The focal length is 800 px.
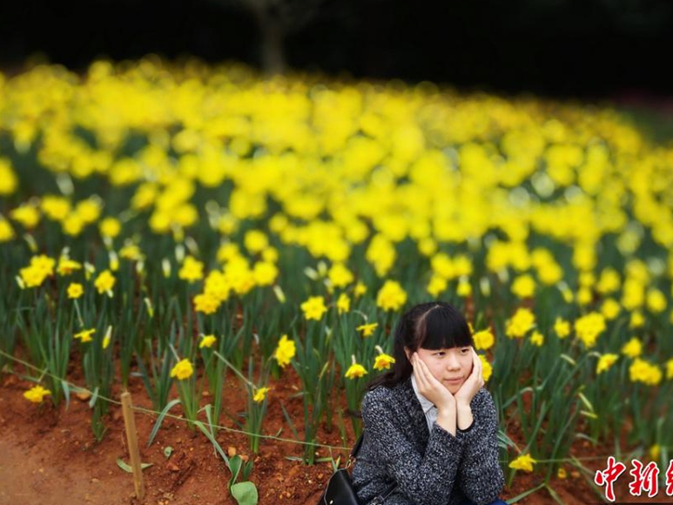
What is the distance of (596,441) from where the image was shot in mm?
3157

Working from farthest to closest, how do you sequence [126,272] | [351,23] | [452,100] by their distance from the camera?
1. [351,23]
2. [452,100]
3. [126,272]

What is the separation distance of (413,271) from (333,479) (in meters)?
1.72

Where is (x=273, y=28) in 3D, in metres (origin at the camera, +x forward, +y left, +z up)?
(12.11, 0.94, 3.38)

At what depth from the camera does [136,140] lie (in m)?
6.05

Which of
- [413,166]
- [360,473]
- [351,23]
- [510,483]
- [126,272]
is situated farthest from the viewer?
[351,23]

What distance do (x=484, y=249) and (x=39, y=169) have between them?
2871 mm

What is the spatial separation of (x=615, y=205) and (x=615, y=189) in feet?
1.55

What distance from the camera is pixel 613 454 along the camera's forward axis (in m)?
3.20

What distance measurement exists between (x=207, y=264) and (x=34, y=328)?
1.16 meters

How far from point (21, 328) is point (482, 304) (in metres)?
1.97

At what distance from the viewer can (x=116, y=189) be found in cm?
508

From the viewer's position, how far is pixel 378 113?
26.4 feet

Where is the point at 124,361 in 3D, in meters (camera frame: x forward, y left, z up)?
(3.00, 0.79, -0.41)

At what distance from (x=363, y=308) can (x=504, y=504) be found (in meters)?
1.10

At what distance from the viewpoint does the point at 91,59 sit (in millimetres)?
14359

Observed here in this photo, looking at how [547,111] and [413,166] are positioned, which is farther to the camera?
[547,111]

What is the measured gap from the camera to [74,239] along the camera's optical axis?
399 centimetres

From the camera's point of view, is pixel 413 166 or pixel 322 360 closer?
pixel 322 360

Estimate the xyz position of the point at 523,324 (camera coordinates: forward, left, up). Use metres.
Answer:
(3.06, -0.72, -0.28)

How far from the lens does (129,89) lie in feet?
26.5

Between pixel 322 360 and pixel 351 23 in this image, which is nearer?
pixel 322 360

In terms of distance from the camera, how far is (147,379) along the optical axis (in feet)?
9.15
